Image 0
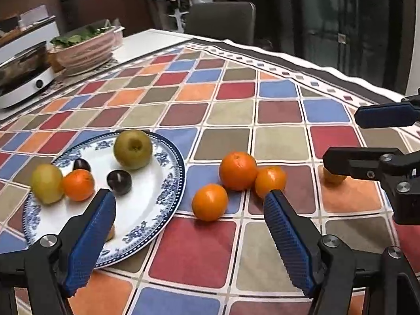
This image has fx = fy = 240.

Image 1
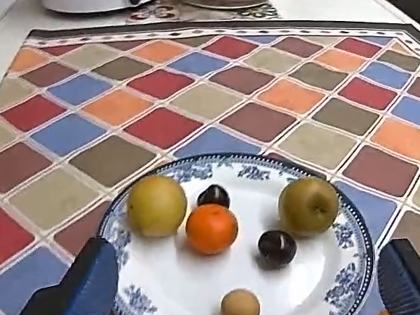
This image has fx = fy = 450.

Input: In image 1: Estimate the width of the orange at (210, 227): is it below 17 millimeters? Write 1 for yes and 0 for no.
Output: 0
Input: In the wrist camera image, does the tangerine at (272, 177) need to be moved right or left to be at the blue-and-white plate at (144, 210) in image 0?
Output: Left
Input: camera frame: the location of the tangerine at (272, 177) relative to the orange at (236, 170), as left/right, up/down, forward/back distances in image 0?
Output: Right: 31 millimeters, down: 6 millimeters, back: 13 millimeters
